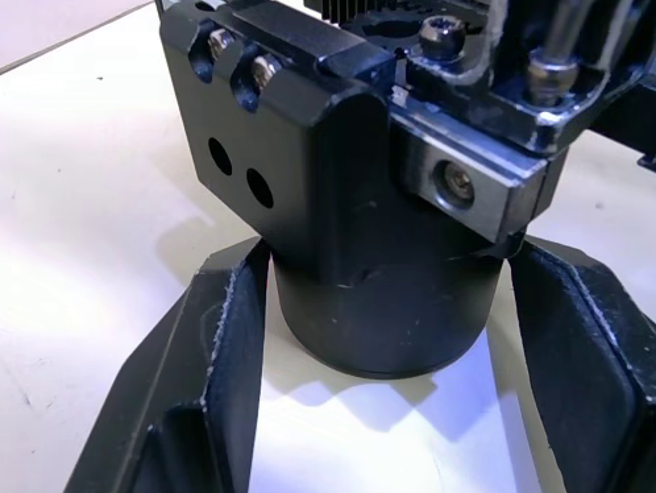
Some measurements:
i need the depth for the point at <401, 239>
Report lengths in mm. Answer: The range from the camera to the point at <401, 239> is 69 mm.
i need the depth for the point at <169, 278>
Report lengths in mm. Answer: The range from the camera to the point at <169, 278> is 118 mm.
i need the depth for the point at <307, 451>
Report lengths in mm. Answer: The range from the camera to the point at <307, 451> is 92 mm.
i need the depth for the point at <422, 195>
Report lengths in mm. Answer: The range from the camera to the point at <422, 195> is 61 mm.
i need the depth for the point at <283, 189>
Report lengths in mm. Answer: The range from the camera to the point at <283, 189> is 65 mm.
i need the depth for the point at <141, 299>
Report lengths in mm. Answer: The range from the camera to the point at <141, 299> is 115 mm.
